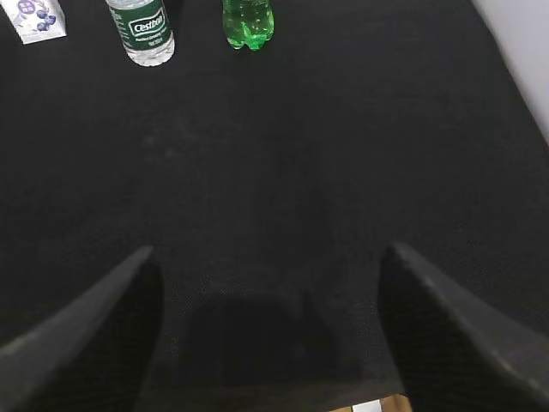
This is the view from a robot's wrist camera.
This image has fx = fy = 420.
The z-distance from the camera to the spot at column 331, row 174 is 380 mm.
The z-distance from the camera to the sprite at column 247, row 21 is 470 mm.
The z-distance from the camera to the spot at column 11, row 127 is 437 mm.
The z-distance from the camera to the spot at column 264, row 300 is 318 mm.
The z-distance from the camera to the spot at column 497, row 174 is 369 mm.
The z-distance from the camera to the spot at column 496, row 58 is 453 mm.
